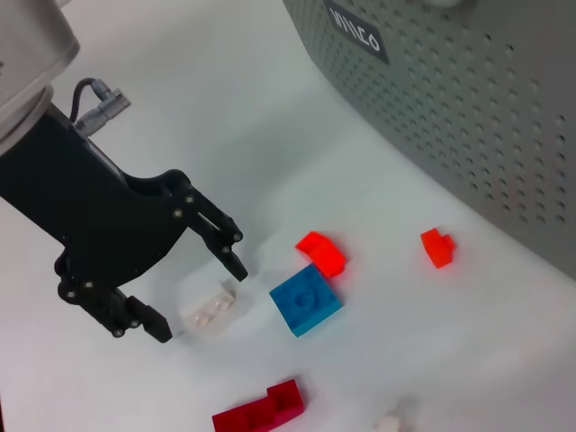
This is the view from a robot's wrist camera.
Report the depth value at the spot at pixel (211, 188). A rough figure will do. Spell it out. forty-one centimetres
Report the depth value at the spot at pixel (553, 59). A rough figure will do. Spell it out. seventeen centimetres
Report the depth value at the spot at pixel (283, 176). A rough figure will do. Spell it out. thirty-nine centimetres
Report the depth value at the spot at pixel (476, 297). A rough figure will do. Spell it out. twenty-nine centimetres
